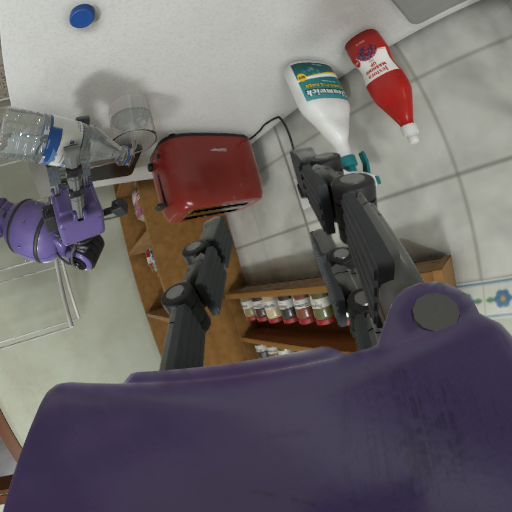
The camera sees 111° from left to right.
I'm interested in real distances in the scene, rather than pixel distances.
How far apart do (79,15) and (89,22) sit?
0.059ft

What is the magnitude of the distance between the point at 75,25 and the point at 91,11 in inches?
1.03

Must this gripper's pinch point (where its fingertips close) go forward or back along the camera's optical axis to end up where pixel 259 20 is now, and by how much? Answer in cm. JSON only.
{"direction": "forward", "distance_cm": 13.1}

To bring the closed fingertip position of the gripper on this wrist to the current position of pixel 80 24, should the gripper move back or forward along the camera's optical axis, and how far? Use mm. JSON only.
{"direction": "forward", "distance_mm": 25}

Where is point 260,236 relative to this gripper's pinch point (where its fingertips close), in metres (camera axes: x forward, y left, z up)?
(0.693, -0.008, 0.050)

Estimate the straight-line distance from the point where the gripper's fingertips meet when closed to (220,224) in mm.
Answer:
28

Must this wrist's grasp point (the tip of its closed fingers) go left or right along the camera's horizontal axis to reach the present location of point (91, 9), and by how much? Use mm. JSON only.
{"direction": "left", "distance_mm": 191}

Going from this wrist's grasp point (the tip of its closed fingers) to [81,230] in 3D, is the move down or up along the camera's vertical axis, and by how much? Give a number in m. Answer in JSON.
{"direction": "up", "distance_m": 0.028}

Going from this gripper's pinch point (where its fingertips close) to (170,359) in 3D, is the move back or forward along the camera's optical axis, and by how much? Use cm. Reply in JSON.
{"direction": "back", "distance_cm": 6.9}

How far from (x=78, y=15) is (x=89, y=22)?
0.019 metres

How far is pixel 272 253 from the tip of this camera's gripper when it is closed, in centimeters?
66.8

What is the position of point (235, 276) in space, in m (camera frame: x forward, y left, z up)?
(0.944, 0.074, -0.074)

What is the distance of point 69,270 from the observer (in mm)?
1023

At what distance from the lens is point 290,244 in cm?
74.3

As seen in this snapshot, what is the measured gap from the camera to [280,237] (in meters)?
0.768

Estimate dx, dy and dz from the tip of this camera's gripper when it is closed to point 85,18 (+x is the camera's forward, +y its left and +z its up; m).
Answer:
(0.020, 0.200, 0.258)

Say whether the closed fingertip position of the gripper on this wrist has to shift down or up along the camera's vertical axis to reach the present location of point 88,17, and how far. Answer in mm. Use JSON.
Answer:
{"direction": "up", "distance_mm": 259}

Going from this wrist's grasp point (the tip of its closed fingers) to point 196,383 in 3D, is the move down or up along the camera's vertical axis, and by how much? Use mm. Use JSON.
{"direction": "down", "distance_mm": 31}

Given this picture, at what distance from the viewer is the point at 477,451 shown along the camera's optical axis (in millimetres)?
14

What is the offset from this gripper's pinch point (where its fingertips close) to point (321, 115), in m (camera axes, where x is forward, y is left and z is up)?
(0.254, -0.106, 0.229)
